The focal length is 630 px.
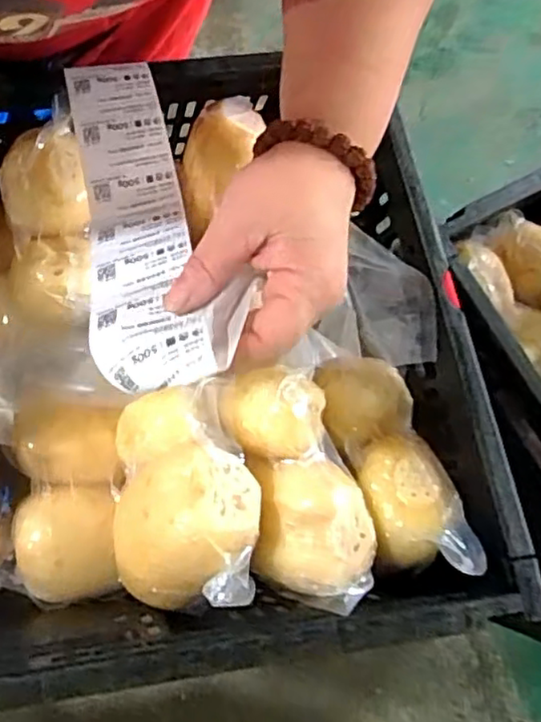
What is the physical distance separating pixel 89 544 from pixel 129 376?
0.820ft

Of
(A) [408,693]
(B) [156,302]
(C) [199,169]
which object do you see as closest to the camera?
(B) [156,302]

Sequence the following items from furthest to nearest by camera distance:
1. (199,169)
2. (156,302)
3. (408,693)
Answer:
(408,693) > (199,169) > (156,302)

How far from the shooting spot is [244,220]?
298 millimetres

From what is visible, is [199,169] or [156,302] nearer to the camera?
[156,302]

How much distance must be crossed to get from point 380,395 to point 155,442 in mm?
161

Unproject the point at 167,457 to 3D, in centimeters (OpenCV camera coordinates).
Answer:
(-7.5, 6.2, 44.1)

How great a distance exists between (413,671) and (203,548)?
92.9cm

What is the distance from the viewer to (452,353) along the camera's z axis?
18.28 inches

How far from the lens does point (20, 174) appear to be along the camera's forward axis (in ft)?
1.395

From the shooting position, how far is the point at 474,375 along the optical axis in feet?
1.486

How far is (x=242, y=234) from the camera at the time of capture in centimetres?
29.8

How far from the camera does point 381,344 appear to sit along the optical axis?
49.1 centimetres

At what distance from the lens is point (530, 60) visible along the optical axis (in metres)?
1.546

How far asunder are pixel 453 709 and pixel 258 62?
114.0 cm

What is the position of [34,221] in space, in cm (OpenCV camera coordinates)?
(-17.6, -10.4, 43.5)

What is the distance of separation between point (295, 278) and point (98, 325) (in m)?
0.104

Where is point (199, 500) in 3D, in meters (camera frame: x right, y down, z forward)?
(-0.050, 0.083, 0.417)

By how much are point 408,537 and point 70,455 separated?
24.8 centimetres

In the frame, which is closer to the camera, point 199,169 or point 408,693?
point 199,169

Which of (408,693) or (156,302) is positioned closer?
(156,302)

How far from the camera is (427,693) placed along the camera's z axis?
4.050 ft

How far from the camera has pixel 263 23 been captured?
4.288 ft
